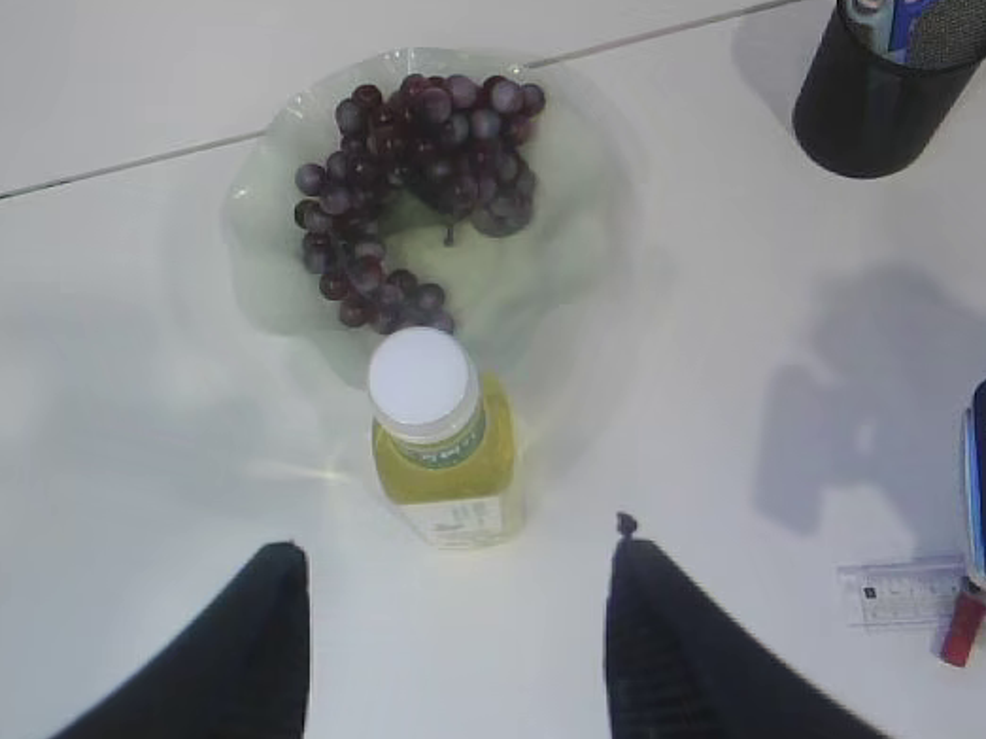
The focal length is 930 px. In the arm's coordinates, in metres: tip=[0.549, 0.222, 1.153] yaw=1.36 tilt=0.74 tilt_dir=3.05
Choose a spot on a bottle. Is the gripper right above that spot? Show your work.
Bottle: at (444, 424)
Going straight down, the gripper lands at: (525, 695)
Offset right in the picture ≈ -0.024 m
Offset up in the picture ≈ 0.087 m
Picture right, in the arm's axes = (cos(yaw), sin(yaw)) = (cos(1.36), sin(1.36)) = (0.209, 0.978)
Picture up, in the arm's axes = (-sin(yaw), cos(yaw)) = (-0.978, 0.209)
Move = offset right × picture right + offset up × picture up = -0.024 × (0.209, 0.978) + 0.087 × (-0.978, 0.209) = (-0.090, -0.005) m
Target = tip + move = (0.549, 0.222) + (-0.090, -0.005) = (0.459, 0.217) m
Distance to move = √((-0.090)² + (-0.005)²) = 0.090 m
Lined up (within 0.02 m)? 0.090 ≥ 0.02, so no
